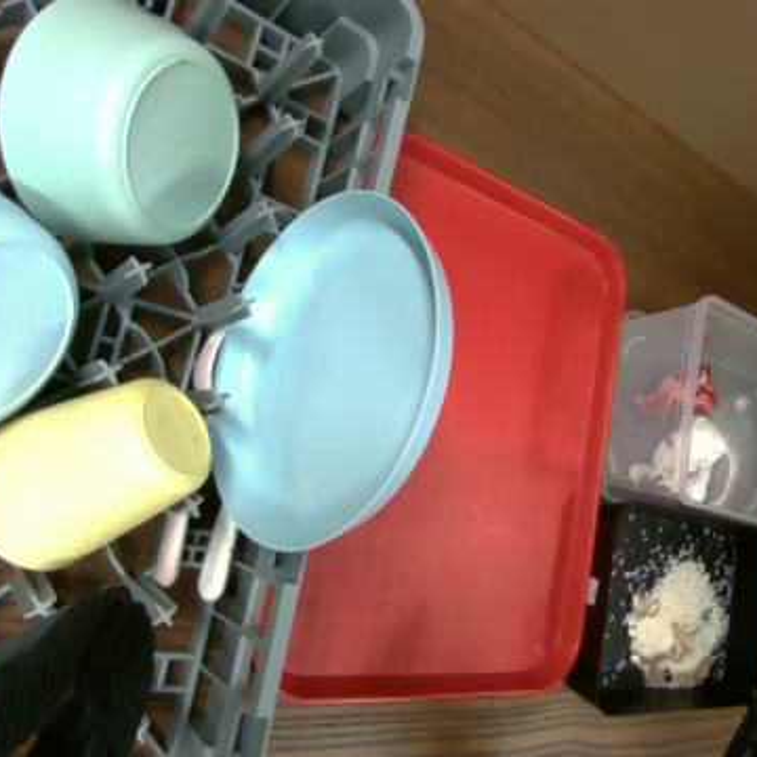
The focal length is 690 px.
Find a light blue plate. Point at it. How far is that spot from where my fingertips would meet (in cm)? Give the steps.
Where the fingertips would meet: at (471, 622), depth: about 9.5 cm
Light blue plate: at (331, 369), depth: about 36.6 cm
Ahead = object depth - fingertip depth = 36.6 - 9.5 = 27.1 cm
Right of the fingertips: about -7.8 cm
Down from the fingertips: about -4.0 cm
Distance = sqrt(ahead^2 + right^2 + down^2) = sqrt(27.1^2 + (-7.8)^2 + (-4.0)^2) = 28.5 cm
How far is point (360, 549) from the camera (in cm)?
48.4
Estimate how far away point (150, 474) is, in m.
0.29
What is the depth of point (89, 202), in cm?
28.9
